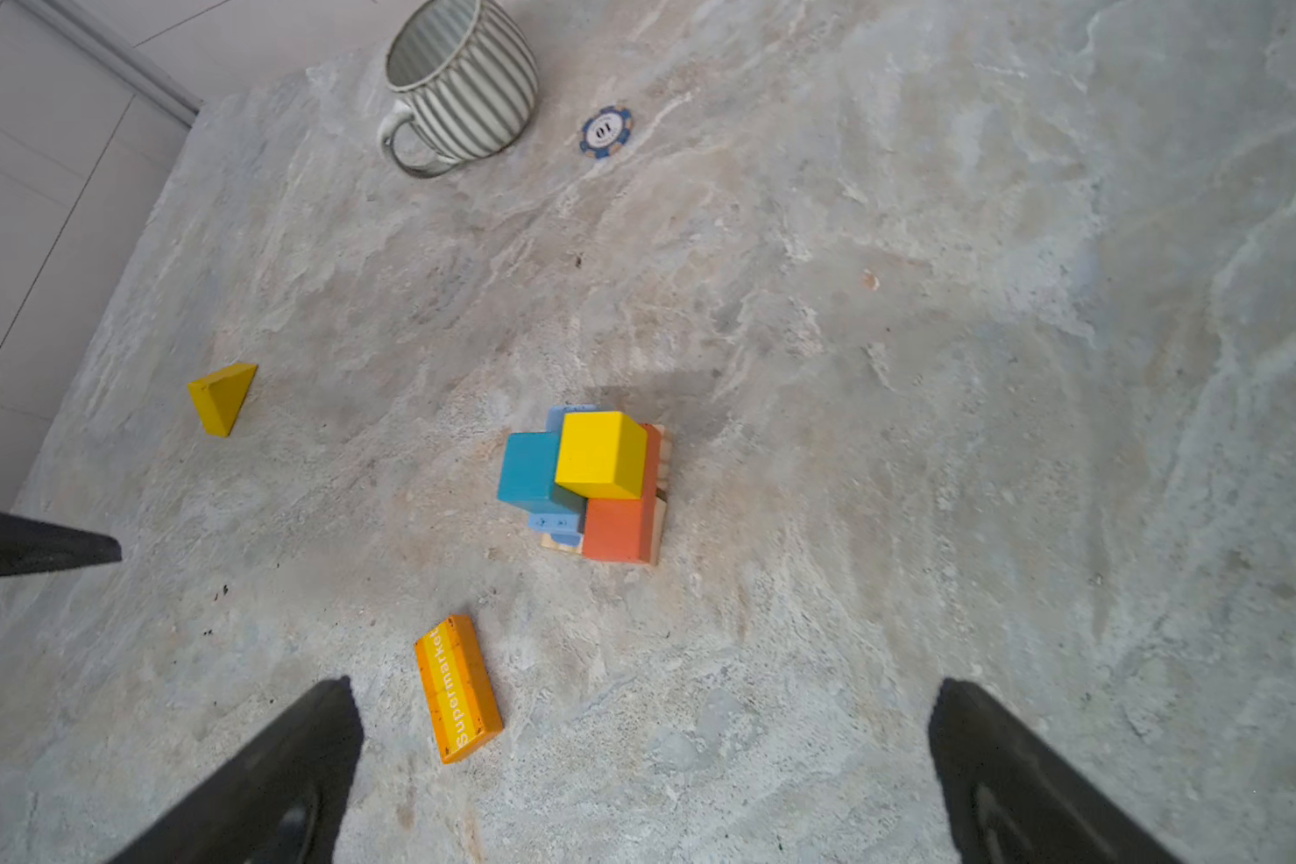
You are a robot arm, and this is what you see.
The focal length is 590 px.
Does the yellow block at (451, 657) stretch wider than 1.3 cm? Answer yes or no.
yes
how far is the orange block at (626, 522) from the yellow block at (451, 657) in real life
Report lengths in cm.
roughly 11.7 cm
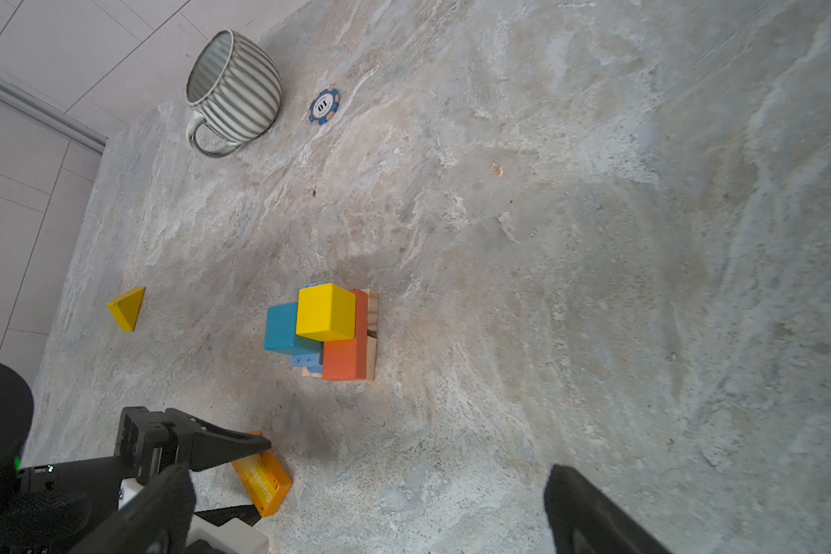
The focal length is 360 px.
Does the orange block at (261, 472) stretch wider than 2 cm? Answer yes or no.
yes
how far is the blue poker chip at (325, 103) from the yellow block at (325, 321) in real life
Report lengths in cm.
roughly 25.2 cm
